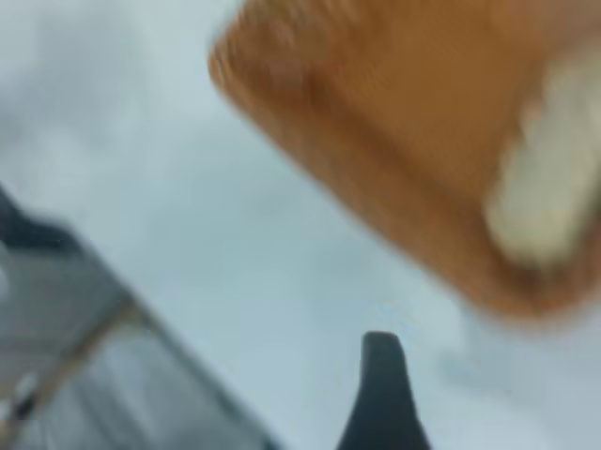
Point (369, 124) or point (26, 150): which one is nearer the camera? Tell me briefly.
Pretty sure it's point (369, 124).
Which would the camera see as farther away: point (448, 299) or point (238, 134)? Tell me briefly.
Point (238, 134), by depth.
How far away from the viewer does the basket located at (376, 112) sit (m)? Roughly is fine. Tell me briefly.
Depth: 0.41 m.
